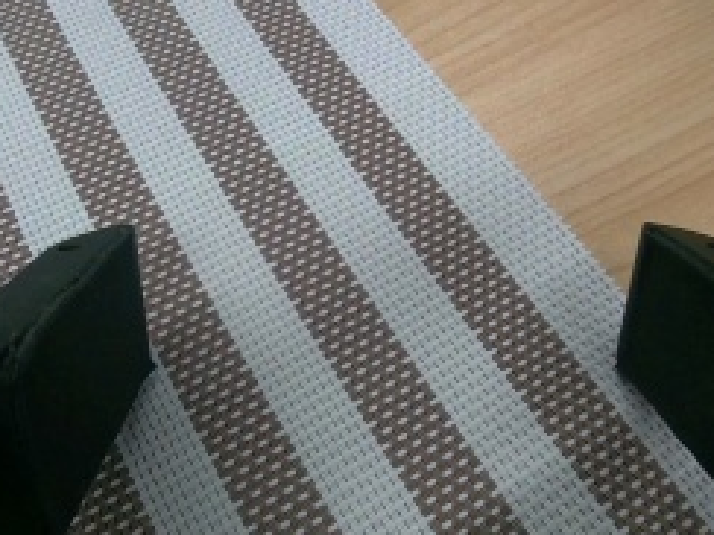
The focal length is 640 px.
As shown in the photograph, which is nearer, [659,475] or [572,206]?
[659,475]

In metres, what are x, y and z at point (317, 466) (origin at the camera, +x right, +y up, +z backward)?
(-0.006, -0.029, -0.093)

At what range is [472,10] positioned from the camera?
136mm

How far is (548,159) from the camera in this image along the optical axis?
11.9 cm

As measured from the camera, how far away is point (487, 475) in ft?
0.305

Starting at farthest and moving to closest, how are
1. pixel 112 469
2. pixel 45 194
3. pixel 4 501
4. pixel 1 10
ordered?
pixel 1 10
pixel 45 194
pixel 112 469
pixel 4 501

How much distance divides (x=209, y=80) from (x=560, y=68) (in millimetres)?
70

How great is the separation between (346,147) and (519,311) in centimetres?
4.3

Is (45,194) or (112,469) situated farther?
(45,194)

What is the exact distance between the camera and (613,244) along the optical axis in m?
0.111

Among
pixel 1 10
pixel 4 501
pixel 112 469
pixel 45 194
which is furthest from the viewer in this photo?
pixel 1 10

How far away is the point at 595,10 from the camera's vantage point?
137mm

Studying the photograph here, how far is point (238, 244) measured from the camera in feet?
0.359

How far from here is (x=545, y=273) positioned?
10.8cm

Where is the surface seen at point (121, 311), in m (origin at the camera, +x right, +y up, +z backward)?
(-0.031, -0.006, -0.083)

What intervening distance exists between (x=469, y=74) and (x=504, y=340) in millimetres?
56

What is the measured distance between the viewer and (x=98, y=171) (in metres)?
0.116

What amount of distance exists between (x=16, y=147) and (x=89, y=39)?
0.028m

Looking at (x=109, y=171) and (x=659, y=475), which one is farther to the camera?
(x=109, y=171)

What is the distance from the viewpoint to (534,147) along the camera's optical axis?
12.0cm

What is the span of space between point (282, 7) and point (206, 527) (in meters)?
0.103

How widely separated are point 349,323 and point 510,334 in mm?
26

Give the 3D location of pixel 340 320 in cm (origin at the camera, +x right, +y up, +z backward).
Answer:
(-0.3, -0.9, -10.3)
